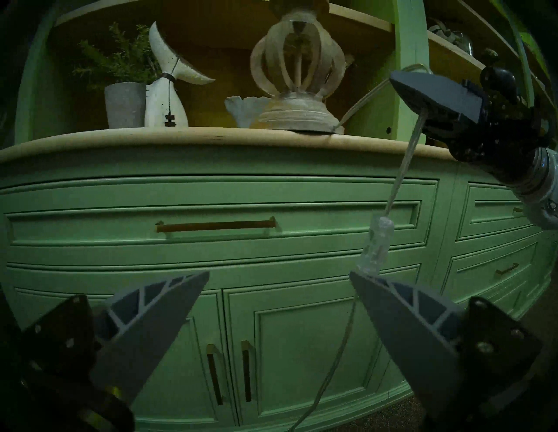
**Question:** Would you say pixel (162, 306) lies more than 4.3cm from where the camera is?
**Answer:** yes

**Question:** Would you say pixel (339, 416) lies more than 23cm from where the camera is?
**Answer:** yes

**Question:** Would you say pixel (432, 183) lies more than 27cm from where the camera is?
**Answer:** yes

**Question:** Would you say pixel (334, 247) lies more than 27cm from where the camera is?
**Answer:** yes

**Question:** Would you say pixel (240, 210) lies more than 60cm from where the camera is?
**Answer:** no

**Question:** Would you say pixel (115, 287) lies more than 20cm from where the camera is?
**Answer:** yes

